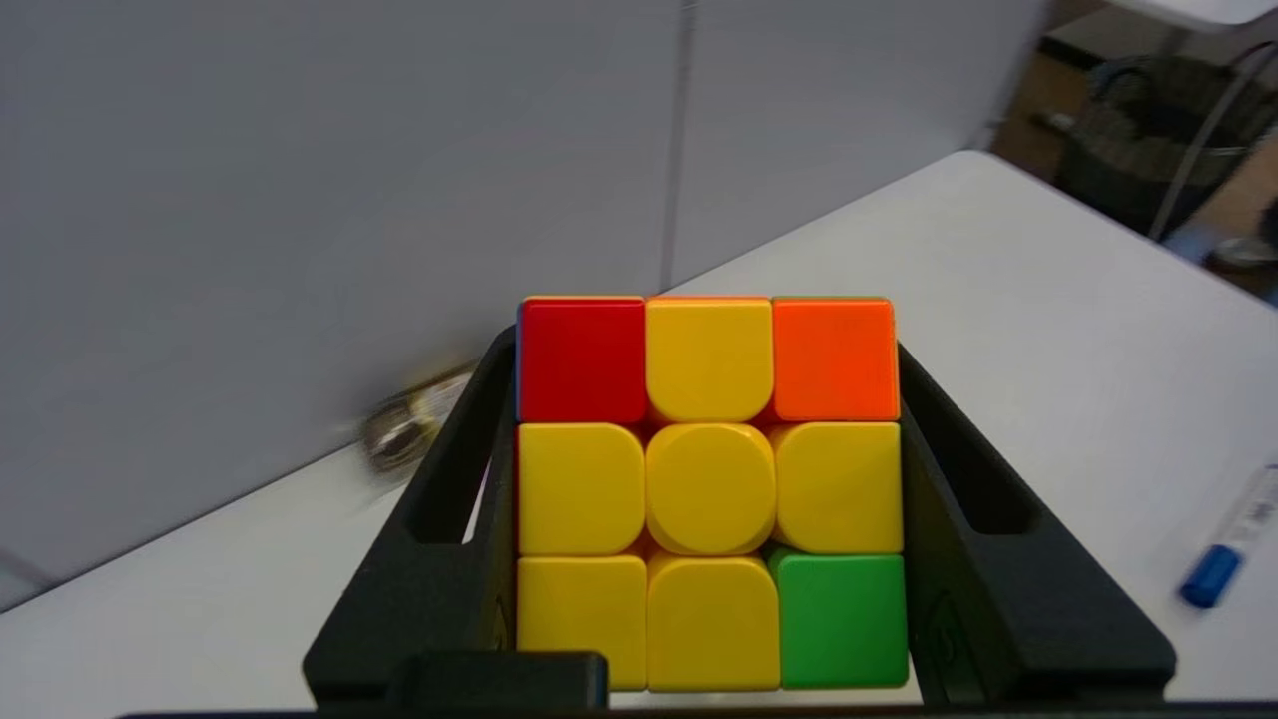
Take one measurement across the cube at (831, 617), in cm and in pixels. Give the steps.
Actual size ≈ 1.8 cm
Edges: (780, 619), (904, 615)
Size in pixels = sqrt((904 - 780)^2 + (619 - 615)^2) = 124 px
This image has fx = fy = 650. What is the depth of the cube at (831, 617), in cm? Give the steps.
Distance from the camera = focal length * actual size / size in pixels = 650 * 1.8 / 124 = 9.4 cm
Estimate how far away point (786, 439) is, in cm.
9.9
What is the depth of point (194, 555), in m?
0.354
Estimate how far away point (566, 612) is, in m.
0.095
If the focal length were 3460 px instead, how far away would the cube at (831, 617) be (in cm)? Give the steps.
Distance from the camera = focal length * actual size / size in pixels = 3460 * 1.8 / 124 = 50.2 cm
